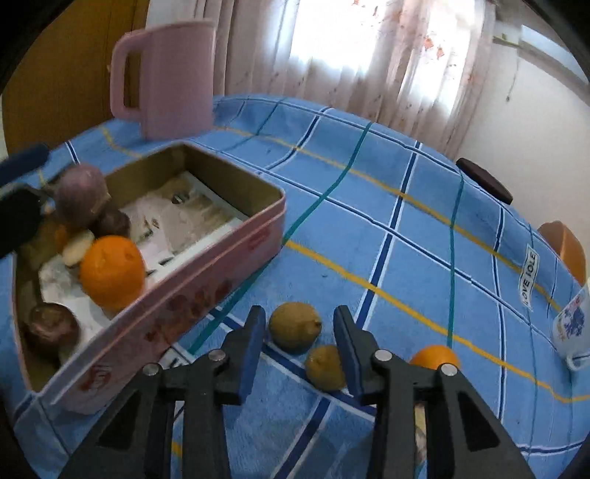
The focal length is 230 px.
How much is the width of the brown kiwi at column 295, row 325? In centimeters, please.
Approx. 2.8cm.

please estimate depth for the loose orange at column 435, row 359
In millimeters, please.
Approx. 100mm.

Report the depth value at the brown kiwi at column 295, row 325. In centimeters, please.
Approx. 11.4cm.

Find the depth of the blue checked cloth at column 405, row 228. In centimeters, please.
Approx. 21.7cm.

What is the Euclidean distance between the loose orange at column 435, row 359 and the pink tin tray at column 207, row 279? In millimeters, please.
Approx. 134mm.

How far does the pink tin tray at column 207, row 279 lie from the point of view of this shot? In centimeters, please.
Approx. 11.2cm.

